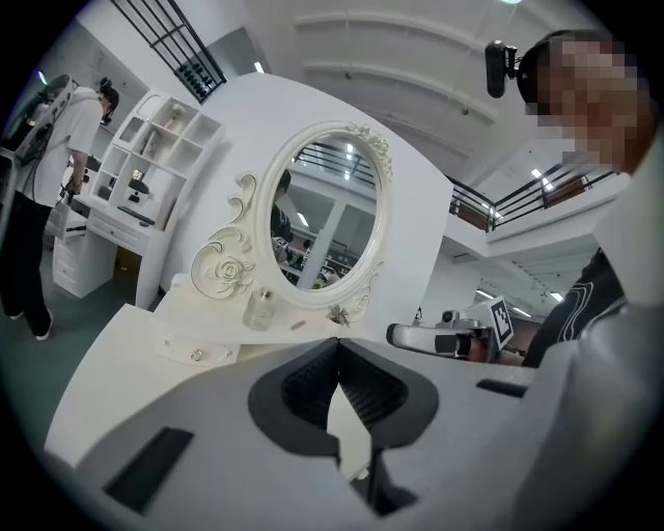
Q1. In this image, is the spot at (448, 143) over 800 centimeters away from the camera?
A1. No.

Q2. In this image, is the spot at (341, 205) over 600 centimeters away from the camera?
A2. No.

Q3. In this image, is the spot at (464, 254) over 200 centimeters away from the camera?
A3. Yes.

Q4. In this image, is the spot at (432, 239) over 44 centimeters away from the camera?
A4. Yes.

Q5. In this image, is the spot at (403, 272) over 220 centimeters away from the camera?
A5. No.

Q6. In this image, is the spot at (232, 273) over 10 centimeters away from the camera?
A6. Yes.

